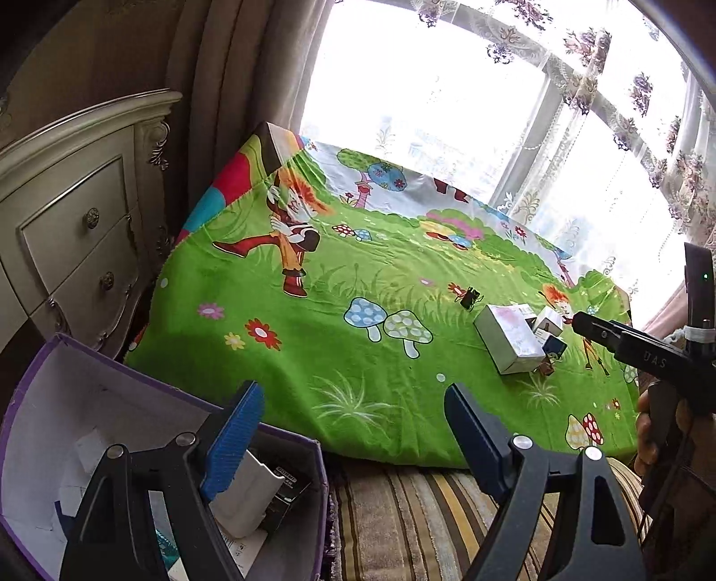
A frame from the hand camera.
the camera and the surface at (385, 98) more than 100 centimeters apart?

No

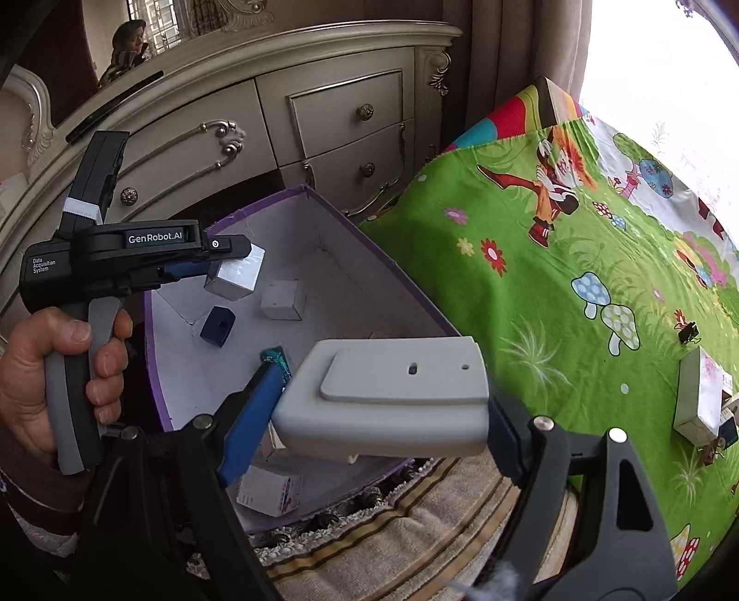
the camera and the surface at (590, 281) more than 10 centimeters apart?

Yes

